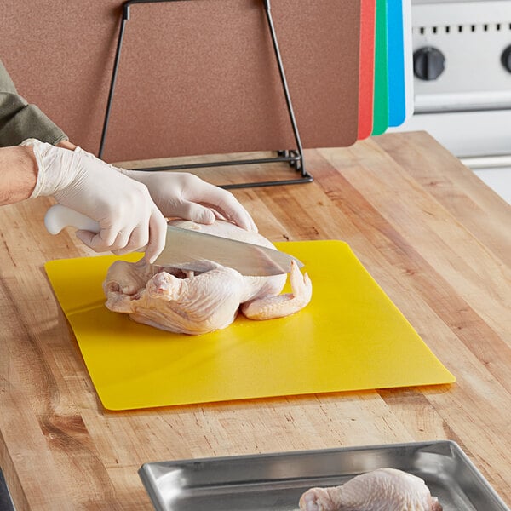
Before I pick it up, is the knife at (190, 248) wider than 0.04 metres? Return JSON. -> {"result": true}
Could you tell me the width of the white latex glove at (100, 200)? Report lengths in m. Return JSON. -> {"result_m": 0.10}
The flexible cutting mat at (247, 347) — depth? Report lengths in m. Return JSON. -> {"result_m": 2.13}
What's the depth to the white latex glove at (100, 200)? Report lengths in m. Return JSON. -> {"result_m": 2.06}
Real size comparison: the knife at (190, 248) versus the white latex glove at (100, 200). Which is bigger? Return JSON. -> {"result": "knife"}
